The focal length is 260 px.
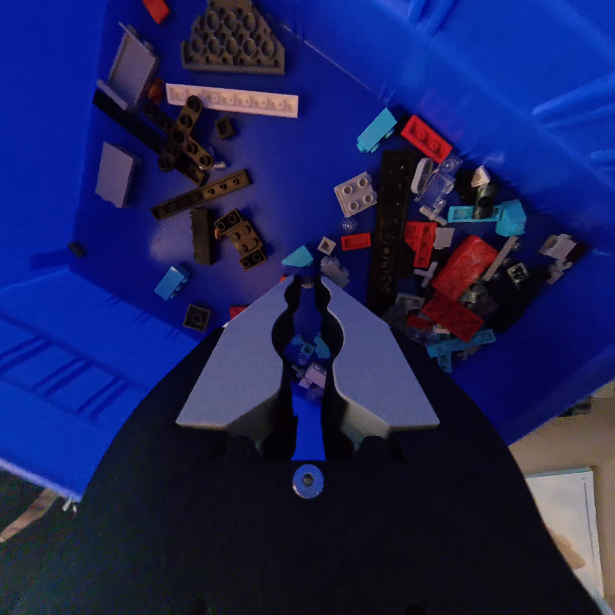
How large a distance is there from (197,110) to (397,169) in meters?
0.100

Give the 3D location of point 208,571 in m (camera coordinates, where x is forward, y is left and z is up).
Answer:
(0.040, 0.015, -0.041)

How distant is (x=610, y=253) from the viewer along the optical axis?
0.407 feet

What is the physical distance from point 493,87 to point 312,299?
0.395 ft

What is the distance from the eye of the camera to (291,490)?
0.049 m

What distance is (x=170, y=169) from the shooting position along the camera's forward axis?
0.136m

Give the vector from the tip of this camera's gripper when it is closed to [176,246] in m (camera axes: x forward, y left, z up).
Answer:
(0.012, 0.083, 0.022)

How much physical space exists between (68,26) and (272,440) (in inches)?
8.97

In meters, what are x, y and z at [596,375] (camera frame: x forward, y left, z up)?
(0.113, -0.127, -0.030)

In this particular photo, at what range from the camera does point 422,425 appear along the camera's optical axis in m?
0.064

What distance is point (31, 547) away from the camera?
0.778m

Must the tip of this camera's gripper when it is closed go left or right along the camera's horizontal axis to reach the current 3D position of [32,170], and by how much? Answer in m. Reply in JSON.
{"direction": "left", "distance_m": 0.137}

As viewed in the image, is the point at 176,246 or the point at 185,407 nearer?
the point at 185,407

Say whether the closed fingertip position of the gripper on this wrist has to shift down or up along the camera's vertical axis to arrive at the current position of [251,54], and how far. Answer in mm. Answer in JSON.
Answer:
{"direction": "up", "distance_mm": 96}

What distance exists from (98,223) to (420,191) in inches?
7.59

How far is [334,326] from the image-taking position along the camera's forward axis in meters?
0.101

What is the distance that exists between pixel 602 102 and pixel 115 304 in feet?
0.799

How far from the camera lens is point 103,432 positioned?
0.126 metres

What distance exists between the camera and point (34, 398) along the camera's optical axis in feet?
0.400

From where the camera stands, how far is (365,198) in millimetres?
129

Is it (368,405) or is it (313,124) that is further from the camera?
(313,124)

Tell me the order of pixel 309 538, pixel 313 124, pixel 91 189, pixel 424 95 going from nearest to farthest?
pixel 309 538 → pixel 424 95 → pixel 313 124 → pixel 91 189

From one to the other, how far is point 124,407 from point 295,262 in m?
0.121

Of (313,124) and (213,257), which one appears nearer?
(313,124)

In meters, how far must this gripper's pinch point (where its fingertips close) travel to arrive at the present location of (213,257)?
0.060

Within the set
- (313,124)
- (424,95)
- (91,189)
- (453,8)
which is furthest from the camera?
(91,189)

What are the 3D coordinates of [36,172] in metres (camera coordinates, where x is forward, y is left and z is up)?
(0.131, 0.137, 0.068)
